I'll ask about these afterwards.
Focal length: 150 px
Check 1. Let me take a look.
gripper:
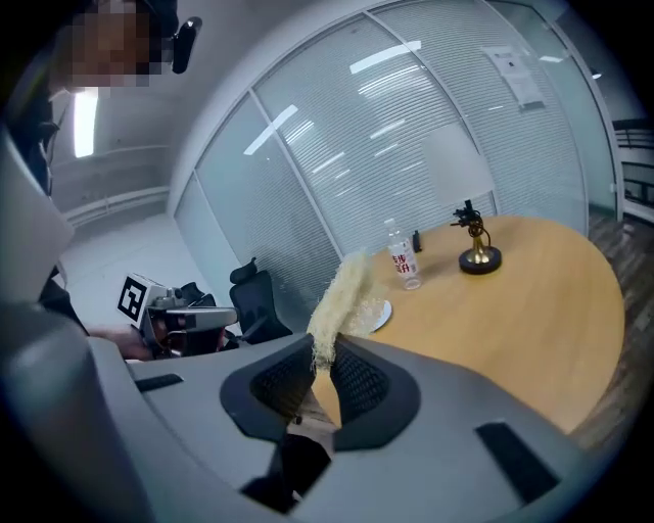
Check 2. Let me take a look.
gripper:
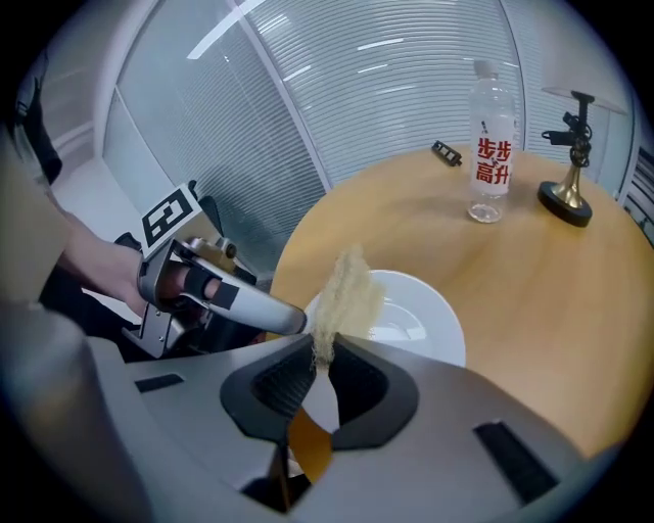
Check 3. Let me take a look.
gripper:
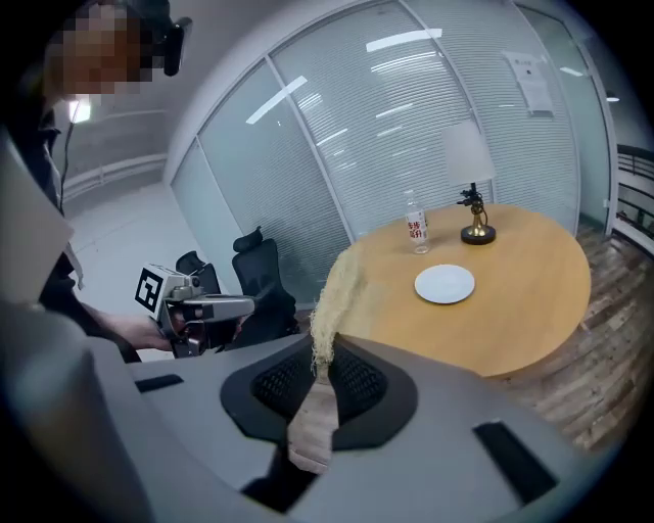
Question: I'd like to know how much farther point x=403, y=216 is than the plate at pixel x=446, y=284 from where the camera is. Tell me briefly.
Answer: Around 64.6 cm deeper.

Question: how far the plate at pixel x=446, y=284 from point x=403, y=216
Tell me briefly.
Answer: About 77.5 cm, straight-line.

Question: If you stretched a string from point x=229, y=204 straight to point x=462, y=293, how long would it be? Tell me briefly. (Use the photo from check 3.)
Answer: About 190.3 cm, straight-line.

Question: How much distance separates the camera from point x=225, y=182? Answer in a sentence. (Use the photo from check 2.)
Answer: I'd say 83.1 cm.

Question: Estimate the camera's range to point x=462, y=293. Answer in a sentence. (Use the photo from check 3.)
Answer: Its depth is about 29.1 cm.

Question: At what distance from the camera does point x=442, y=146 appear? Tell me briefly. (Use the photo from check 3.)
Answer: 69.3 cm or so.

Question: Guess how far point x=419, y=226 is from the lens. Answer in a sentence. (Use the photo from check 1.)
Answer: It's 85.9 cm away.

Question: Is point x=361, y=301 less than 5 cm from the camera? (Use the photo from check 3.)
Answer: No.

